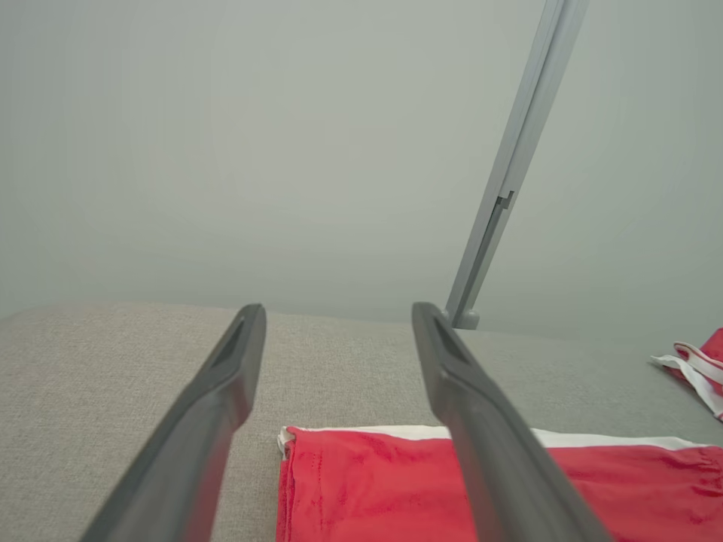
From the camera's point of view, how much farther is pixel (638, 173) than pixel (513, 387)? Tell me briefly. 32.8 cm more distance.
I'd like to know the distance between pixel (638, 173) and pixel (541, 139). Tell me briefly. About 21.6 cm apart.
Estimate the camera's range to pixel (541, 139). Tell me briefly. Roughly 66.8 cm from the viewpoint.
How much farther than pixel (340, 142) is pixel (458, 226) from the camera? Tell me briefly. Depth difference is 10.7 cm.
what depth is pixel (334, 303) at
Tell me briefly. Close to 74.5 cm.
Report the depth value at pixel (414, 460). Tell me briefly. Pixel (414, 460) sits about 26.1 cm away.
